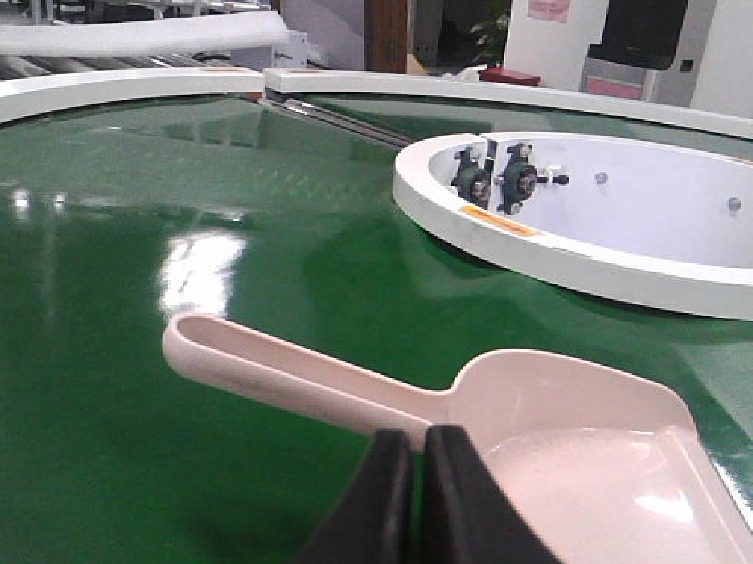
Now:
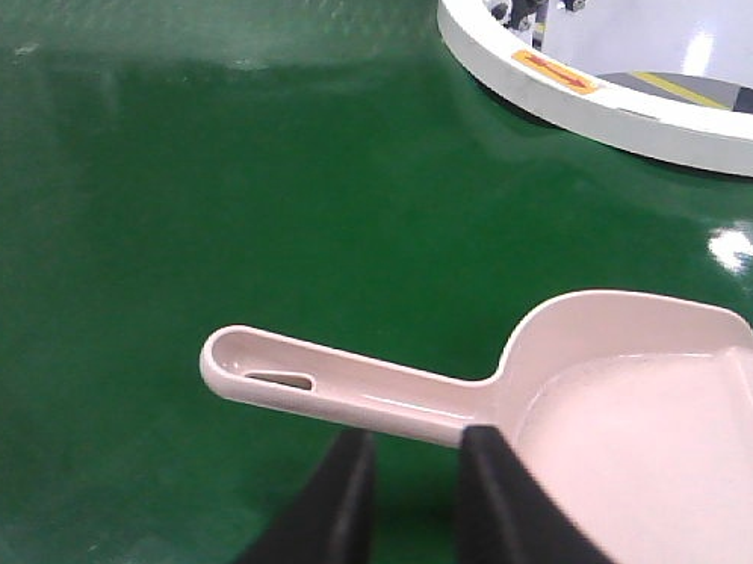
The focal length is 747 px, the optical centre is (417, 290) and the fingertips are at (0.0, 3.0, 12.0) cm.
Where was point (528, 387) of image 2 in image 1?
[481, 436]
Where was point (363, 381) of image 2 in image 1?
[323, 377]
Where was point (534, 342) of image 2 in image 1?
[486, 380]
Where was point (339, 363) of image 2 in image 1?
[300, 357]
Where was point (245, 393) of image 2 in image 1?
[205, 368]
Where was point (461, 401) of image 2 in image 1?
[421, 405]
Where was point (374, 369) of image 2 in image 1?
[333, 368]
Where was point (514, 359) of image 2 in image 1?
[469, 384]
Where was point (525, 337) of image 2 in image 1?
[478, 371]
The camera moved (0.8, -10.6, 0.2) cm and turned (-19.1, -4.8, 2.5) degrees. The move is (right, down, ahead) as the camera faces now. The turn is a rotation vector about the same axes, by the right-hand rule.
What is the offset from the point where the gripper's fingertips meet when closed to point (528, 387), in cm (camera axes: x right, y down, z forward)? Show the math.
Match in image 1: (481, 436)
Lens distortion: small
Corrected for the turn = (481, 436) rotated by (19.1, 4.8, -2.5) degrees = (545, 180)
Parallax in y = 180 − 387 = -207 px
Pixels from centre = 180 − 290 = -110 px
Depth = (focal length × move down − pixels from centre × move ahead) / parallax = (747 × (-10.6) − (-110) × 0.2) / (-207) = (-7918.2 − (-22)) / (-207) = -7896.2 / (-207) = 38.1 cm
Right of the camera = (x − centre x) × depth / focal length = (528 − 417) × 38.1 / 747 = 5.7 cm
Down from the camera = (y − centre y) × depth / focal length = (387 − 290) × 38.1 / 747 = 4.9 cm
Offset = (right, down, depth) − fingertips = (5.7, 4.9, 38.1) − (0.0, 3.0, 12.0) = (5.7, 1.9, 26.1) cm
Is that point where the fingertips would close? no
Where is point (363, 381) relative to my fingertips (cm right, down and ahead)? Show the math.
Match in image 1: (323, 377)
Lens distortion: small
Corrected for the turn = (323, 377) rotated by (19.1, 4.8, -2.5) degrees = (384, 128)
Parallax in y = 128 − 381 = -253 px
Pixels from centre = 128 − 290 = -162 px
Depth = (focal length × move down − pixels from centre × move ahead) / parallax = (747 × (-10.6) − (-162) × 0.2) / (-253) = (-7918.2 − (-32.4)) / (-253) = -7885.8 / (-253) = 31.2 cm
Right of the camera = (x − centre x) × depth / focal length = (363 − 417) × 31.2 / 747 = -2.3 cm
Down from the camera = (y − centre y) × depth / focal length = (381 − 290) × 31.2 / 747 = 3.8 cm
Offset = (right, down, depth) − fingertips = (-2.3, 3.8, 31.2) − (0.0, 3.0, 12.0) = (-2.3, 0.8, 19.2) cm
Is that point where the fingertips would close? no
